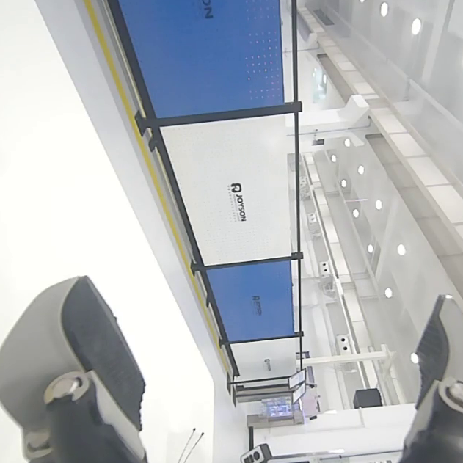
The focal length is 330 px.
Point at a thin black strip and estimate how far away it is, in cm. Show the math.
Position in the image: (285, 108)
Endpoints: (148, 124), (301, 106)
Span in the image = sqrt((301 - 148)^2 + (124 - 106)^2) = 154 px
Real span: about 92.1 cm
Depth = focal length * real span / span in the image = 330 * 92.1 / 154 = 197.4 cm
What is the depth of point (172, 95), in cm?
201.8
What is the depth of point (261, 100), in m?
2.057
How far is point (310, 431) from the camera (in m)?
4.440
